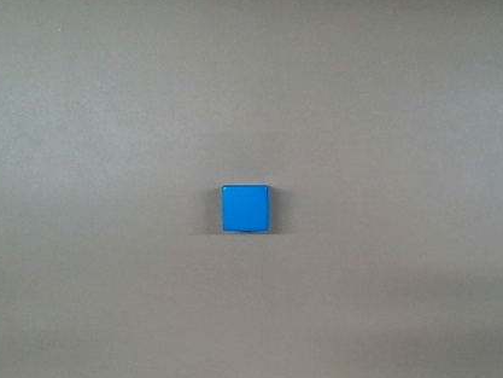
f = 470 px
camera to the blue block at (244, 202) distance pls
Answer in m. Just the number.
0.509
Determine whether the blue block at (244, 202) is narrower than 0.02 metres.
No.
